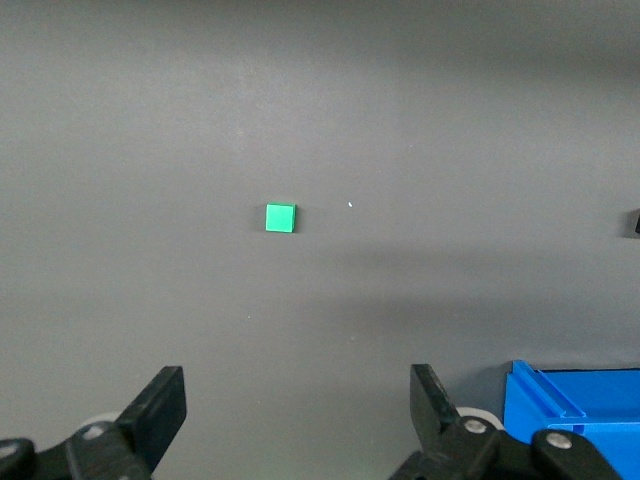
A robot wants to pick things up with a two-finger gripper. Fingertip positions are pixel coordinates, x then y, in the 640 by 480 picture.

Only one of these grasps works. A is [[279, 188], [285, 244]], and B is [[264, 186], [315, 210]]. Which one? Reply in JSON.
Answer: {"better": "A", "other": "slips"}

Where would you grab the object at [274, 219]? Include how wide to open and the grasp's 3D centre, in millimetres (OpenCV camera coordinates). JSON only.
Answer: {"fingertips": [[261, 214], [302, 219]], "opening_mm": 58, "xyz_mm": [-58, -38, 543]}

